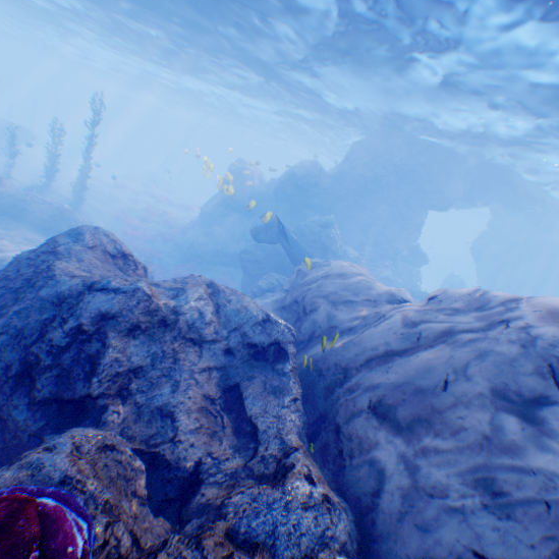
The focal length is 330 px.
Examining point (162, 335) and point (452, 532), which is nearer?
point (452, 532)

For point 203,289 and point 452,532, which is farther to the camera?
point 203,289

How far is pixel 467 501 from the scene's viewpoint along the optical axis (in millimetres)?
3217

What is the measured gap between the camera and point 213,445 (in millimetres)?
4236

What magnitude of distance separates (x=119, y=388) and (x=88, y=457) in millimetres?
1298

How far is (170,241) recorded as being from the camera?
25.4m

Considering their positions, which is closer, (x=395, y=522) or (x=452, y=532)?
(x=452, y=532)

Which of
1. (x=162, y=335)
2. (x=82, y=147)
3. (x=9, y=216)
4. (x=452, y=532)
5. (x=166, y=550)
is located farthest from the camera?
(x=82, y=147)

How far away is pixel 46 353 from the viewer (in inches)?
160

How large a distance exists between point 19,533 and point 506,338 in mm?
5139

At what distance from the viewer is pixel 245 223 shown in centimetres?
2529

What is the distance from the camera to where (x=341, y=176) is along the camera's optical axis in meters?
24.8

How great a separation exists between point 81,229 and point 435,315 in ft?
23.6

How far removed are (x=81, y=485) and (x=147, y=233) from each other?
24.9 m

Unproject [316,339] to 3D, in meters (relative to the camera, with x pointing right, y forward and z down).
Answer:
(0.83, 7.44, 1.33)

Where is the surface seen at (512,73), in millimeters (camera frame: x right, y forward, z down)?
(8954, 11985, -7916)

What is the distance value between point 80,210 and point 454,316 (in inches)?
995

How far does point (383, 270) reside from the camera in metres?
23.0

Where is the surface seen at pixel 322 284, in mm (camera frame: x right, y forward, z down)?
(1168, 8847, 109)

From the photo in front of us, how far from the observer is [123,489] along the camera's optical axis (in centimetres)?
306

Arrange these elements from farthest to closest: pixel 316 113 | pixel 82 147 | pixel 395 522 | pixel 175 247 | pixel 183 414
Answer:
pixel 82 147, pixel 316 113, pixel 175 247, pixel 183 414, pixel 395 522

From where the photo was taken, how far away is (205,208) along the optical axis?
2781 centimetres

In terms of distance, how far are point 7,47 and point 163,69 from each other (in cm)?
4880
